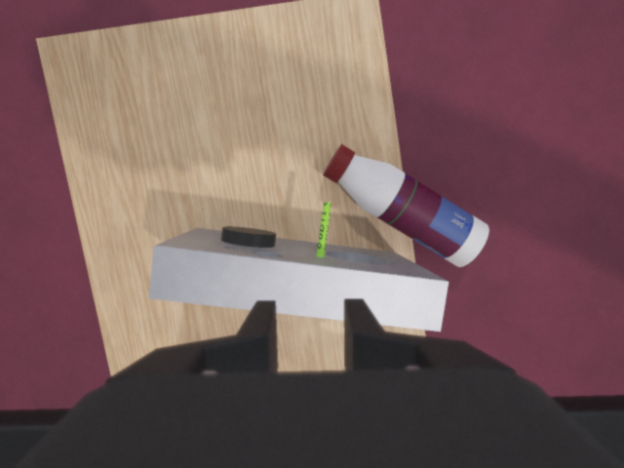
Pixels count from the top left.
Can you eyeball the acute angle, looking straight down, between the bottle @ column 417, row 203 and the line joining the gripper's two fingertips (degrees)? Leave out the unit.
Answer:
32
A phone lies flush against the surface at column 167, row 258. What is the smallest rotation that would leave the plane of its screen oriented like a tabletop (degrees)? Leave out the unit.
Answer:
0
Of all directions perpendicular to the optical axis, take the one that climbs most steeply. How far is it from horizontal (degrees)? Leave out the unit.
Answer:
7
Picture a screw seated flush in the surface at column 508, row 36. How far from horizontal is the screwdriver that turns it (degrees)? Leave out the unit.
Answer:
90
